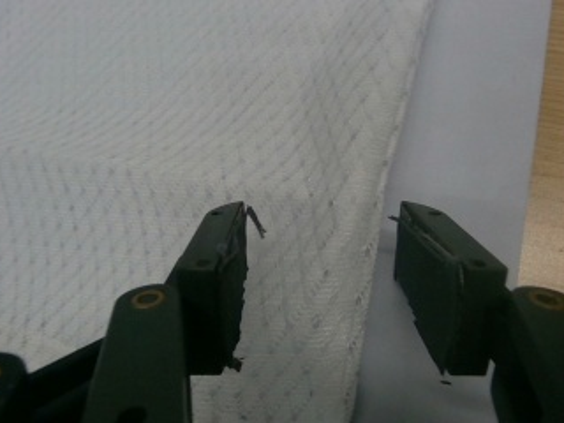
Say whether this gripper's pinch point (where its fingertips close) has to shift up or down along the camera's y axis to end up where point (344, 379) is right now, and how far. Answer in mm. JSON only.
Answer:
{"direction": "down", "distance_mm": 35}

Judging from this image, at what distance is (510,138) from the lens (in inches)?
5.24

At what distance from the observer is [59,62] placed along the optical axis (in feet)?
0.56

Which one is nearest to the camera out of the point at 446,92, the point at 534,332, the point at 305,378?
the point at 534,332

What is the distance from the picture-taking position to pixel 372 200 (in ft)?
0.39

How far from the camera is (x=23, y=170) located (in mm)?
156

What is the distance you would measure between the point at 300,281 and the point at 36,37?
0.17 meters

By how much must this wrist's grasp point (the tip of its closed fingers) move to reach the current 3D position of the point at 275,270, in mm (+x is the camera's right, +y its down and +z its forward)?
(-13, 9, 2)

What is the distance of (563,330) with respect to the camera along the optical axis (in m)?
0.06

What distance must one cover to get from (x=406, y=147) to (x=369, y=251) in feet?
0.16

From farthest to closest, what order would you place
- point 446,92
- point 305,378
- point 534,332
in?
point 446,92, point 305,378, point 534,332

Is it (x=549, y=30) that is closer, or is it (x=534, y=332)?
(x=534, y=332)

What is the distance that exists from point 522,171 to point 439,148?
1.11 inches

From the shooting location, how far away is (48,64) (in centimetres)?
17.3

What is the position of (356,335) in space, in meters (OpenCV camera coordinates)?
(0.020, 0.033, 0.102)

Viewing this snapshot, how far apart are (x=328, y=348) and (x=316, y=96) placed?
3.71 inches

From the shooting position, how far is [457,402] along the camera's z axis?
11.5 cm

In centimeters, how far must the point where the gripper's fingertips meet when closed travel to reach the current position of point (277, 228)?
1.5

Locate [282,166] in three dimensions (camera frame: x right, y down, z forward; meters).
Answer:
(0.000, -0.016, 0.133)

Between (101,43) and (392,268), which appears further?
(101,43)

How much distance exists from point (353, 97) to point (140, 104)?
8.8 cm

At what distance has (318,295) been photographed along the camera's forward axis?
107 millimetres

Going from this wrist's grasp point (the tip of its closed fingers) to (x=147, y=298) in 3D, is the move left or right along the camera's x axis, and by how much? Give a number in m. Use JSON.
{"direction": "left", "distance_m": 0.036}

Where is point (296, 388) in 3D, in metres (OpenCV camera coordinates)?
(0.004, 0.046, 0.098)

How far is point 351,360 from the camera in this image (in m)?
0.10

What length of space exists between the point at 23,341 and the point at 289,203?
3.77 inches
